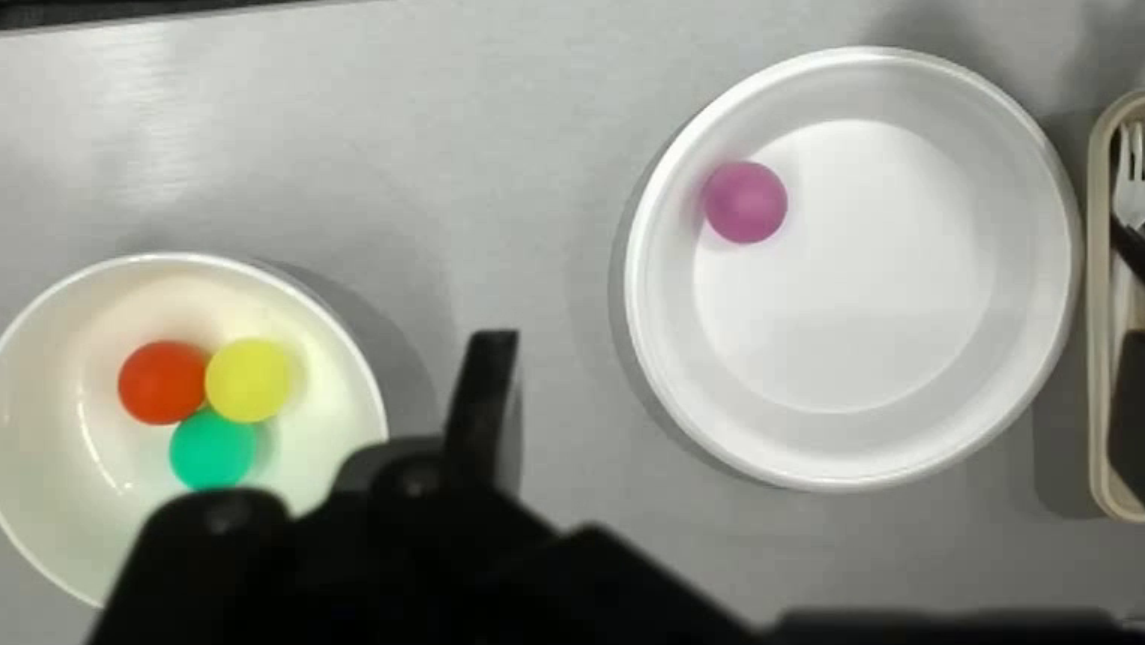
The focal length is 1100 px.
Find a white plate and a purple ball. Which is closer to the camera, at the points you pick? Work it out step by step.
White plate: pixel (880, 314), depth ≈ 56.6 cm
Purple ball: pixel (745, 203), depth ≈ 51.4 cm
Depths: 51.4 < 56.6
Closer to the camera: purple ball
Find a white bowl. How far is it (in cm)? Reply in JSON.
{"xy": [57, 345], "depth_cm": 50.1}
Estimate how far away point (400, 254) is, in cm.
54.2
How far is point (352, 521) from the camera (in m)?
0.114
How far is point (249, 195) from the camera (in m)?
0.530
